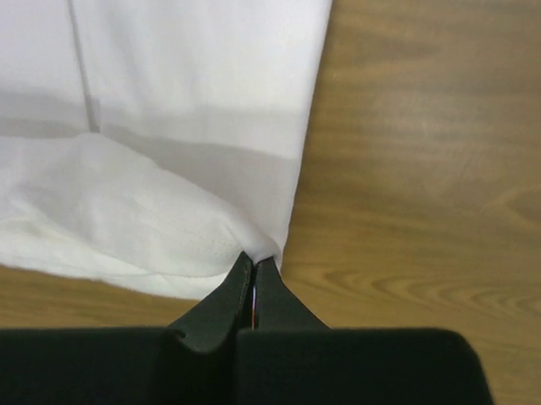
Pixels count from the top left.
In this picture, how far from the camera is the spot at (16, 299) (millimeters)?
290 mm.
If I'm looking through this camera, how far away is the spot at (385, 203) (millimeters)?
208 mm.
Guess how far the spot at (322, 181) is from the lens. In millimeters, please.
205 mm.
What's the range from the camera to the spot at (525, 341) (millimeters)?
251 mm.
Estimate depth: the spot at (231, 189). In millimeters, please.
198 mm.
Estimate the true distance between the spot at (322, 181) and the spot at (383, 30). In millimeters, please.
76 mm.
What depth does the camera see the spot at (506, 14) at (millimeters)?
154 mm.
camera to the spot at (383, 30) distance pls
In millimeters, please.
163 mm.
